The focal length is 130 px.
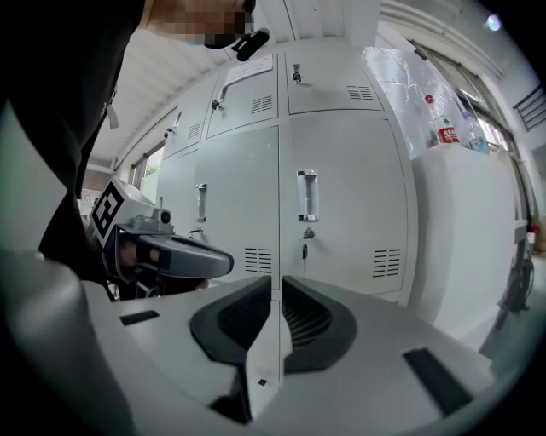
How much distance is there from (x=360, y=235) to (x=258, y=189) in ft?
0.824

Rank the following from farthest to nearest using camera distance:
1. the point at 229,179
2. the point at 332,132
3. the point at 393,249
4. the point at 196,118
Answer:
the point at 196,118 > the point at 229,179 > the point at 332,132 > the point at 393,249

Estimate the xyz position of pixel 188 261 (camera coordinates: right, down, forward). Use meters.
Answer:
(-0.087, 0.047, 0.112)

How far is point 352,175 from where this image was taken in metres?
0.248

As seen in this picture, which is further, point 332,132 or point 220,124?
point 220,124

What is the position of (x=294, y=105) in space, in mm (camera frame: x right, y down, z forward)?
(57, -313, 298)

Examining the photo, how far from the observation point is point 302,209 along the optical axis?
26.7 cm

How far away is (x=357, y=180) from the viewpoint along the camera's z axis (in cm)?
24.5

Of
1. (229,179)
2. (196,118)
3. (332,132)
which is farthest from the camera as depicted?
(196,118)

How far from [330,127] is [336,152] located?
7.3 centimetres

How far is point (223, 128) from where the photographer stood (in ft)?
1.202

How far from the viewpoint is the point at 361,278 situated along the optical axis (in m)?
0.229

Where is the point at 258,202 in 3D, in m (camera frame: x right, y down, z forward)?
(-0.040, -0.031, 0.309)

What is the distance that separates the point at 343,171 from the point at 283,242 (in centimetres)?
20.5

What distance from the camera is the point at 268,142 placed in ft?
1.024

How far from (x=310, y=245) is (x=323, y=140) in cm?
24.2

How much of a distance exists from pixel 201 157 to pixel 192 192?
120 mm

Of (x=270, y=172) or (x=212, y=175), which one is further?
(x=212, y=175)

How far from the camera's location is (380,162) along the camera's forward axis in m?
0.233

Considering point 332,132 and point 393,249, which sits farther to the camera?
point 332,132

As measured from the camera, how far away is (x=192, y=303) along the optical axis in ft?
0.163

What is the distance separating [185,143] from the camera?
1.397 feet

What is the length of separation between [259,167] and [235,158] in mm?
84
